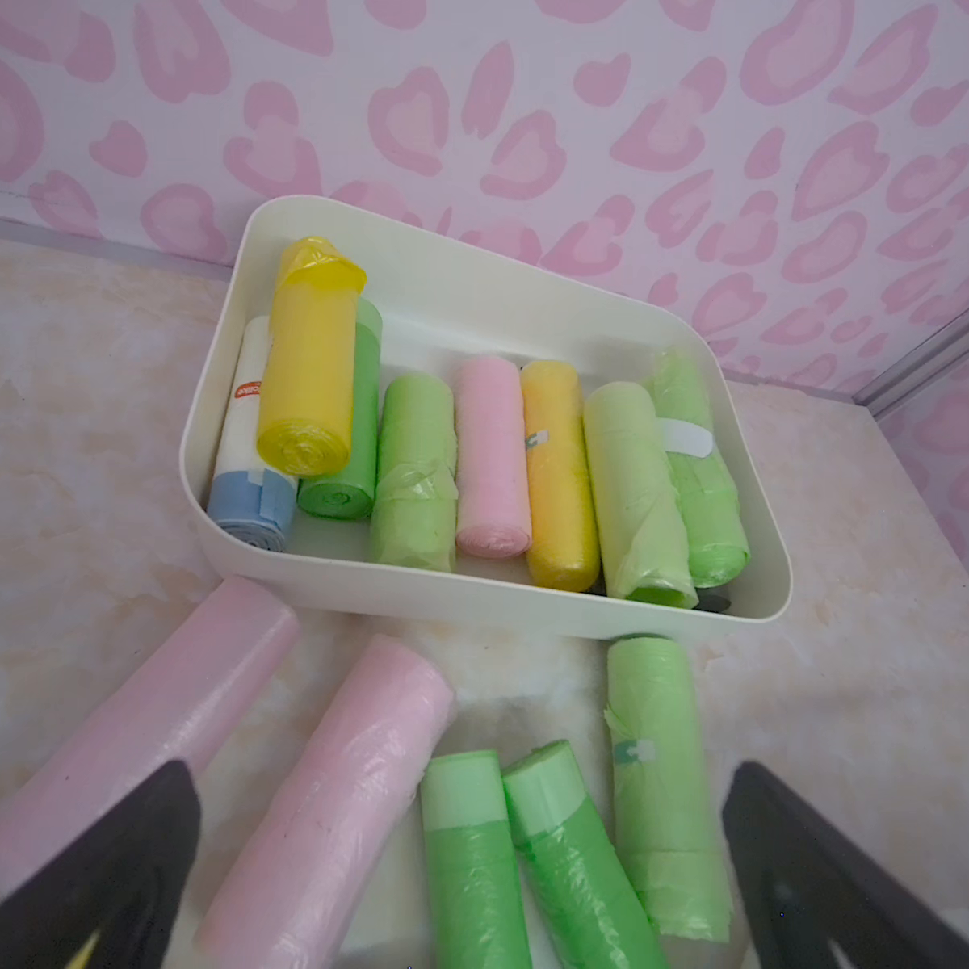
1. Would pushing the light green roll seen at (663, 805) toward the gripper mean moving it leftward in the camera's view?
yes
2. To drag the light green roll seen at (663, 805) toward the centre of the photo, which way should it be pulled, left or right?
left
